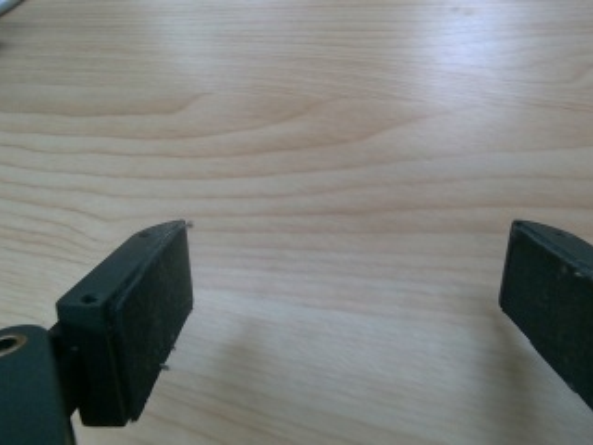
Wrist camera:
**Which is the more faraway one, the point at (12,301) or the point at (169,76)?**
The point at (169,76).

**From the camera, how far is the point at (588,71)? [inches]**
5.6 inches or so.

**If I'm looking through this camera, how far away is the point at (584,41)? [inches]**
6.0 inches.

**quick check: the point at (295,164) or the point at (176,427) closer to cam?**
The closer one is the point at (176,427).

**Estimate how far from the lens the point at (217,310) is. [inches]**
It's about 4.7 inches away.

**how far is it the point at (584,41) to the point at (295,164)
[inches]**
roughly 4.9 inches

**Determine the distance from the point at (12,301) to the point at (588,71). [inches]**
The distance is about 8.5 inches.

